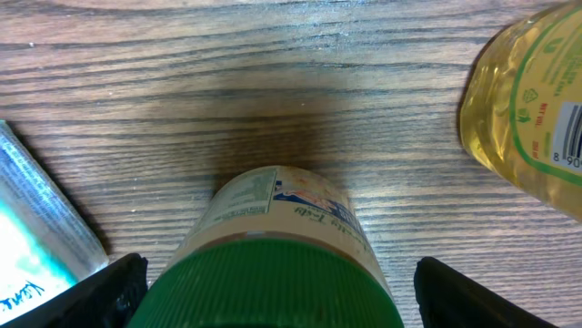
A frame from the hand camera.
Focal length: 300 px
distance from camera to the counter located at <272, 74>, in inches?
It's 4.5 in away.
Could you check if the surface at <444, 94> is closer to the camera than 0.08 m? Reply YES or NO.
NO
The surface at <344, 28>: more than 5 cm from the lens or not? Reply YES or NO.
YES
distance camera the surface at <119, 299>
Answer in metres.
Maybe 0.080 m.
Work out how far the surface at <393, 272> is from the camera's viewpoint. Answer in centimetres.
13.7 cm or so.
